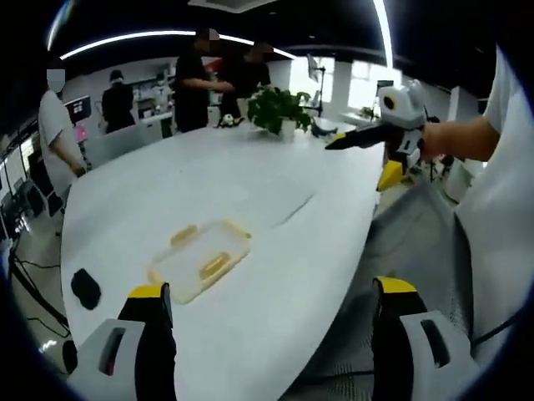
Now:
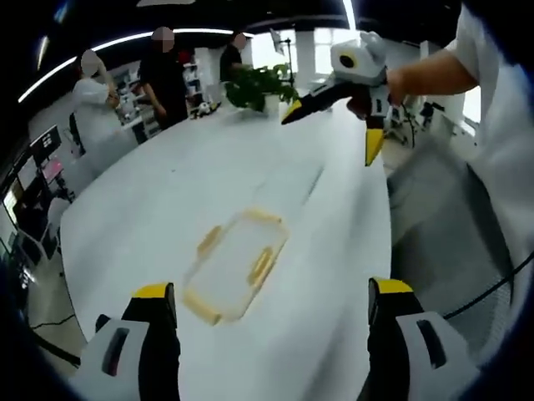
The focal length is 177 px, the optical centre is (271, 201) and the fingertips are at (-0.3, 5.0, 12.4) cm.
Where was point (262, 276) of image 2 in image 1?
[215, 275]
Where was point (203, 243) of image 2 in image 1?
[177, 236]
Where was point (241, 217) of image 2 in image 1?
[218, 225]
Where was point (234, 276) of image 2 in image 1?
[190, 268]
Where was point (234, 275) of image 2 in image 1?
[194, 269]
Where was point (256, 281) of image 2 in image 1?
[207, 278]
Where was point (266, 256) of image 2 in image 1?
[222, 260]
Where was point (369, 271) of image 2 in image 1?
[321, 297]
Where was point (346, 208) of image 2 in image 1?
[317, 239]
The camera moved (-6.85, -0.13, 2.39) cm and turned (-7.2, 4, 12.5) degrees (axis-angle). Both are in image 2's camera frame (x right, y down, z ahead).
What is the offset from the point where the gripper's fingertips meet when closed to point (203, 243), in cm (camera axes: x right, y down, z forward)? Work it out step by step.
Match in image 1: (177, 236)
Lens distortion: too large to triangulate
Depth by eye ≈ 25.1 cm
Right of the camera ≈ -10.4 cm
Down from the camera ≈ 6.4 cm
From the fingertips = (right, down, depth) - fingertips = (-10.4, 6.4, 25.1) - (-0.3, 5.0, 12.4) = (-10.1, 1.4, 12.7) cm
Between the fingers? no
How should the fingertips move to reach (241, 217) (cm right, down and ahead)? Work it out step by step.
Match in image 1: (218, 225)
Lens distortion: small
Without the rotation = (218, 225) rotated by (7.2, -4, -12.5) degrees = (209, 215)
Disparity in x = 209 - 241 = -32 px
Pixels from centre = 209 - 271 = -62 px
Depth = (focal length · move right - pixels from centre · move ahead) / disparity = (177 · (-6.85) - (-62) · 2.39) / (-32) = (-1212.45 - (-148.18)) / (-32) = -1064.27 / (-32) = 33.3 cm
Right of the camera = (x - centre x) · depth / focal length = (241 - 271) · 33.3 / 177 = -5.6 cm
Down from the camera = (y - centre y) · depth / focal length = (217 - 201) · 33.3 / 177 = 3.0 cm
From the fingertips = (right, down, depth) - fingertips = (-5.6, 3.0, 33.3) - (-0.3, 5.0, 12.4) = (-5.3, -2.0, 20.9) cm
Between the fingers? no
